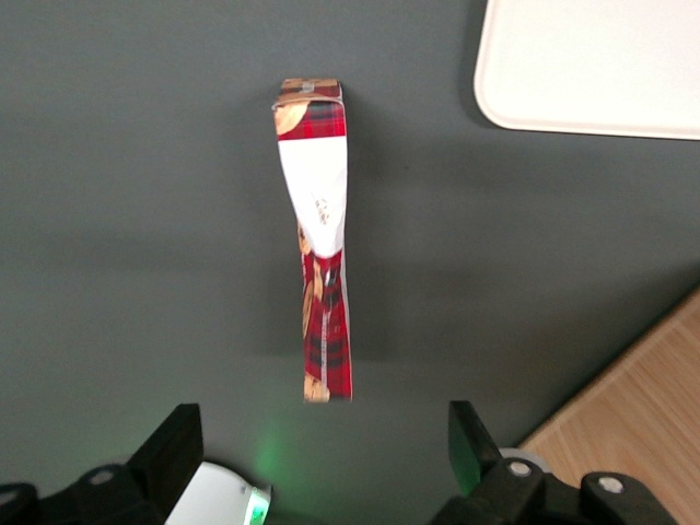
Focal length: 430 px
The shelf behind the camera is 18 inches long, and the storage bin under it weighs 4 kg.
(1) What's the length of the vector from the box at x=324, y=242 to the surface at x=242, y=171 in inches?
Solution: 4.7 inches
(2) 8 inches — is the surface at x=242, y=171 closer than that to the camera? (Y/N)
Solution: N
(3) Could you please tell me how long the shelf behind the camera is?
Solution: The shelf behind the camera is 18 inches long.
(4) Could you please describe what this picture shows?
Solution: A narrow package with a red plaid pattern and a white section lies on a dark grey surface, with a pale tray-like object at the upper right, a wood-grained surface at the lower right and black gripper parts along the bottom edge.
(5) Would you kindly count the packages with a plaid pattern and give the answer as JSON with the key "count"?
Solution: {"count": 1}
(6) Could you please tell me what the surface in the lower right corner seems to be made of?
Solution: It seems to be made of wood, or something with a wood-grain finish.
